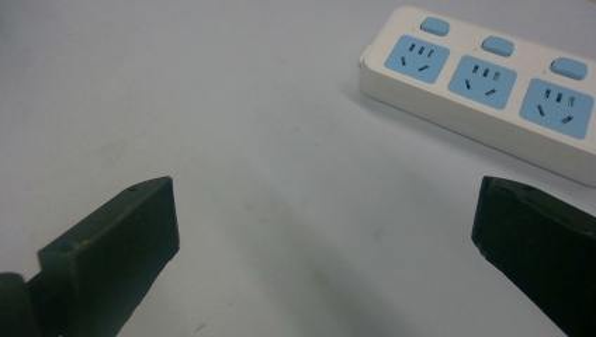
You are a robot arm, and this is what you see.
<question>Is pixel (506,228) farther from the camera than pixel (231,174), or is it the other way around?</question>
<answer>pixel (231,174)</answer>
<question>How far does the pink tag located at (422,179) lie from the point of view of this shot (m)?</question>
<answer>no pink tag in view</answer>
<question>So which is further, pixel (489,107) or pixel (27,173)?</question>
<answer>pixel (27,173)</answer>
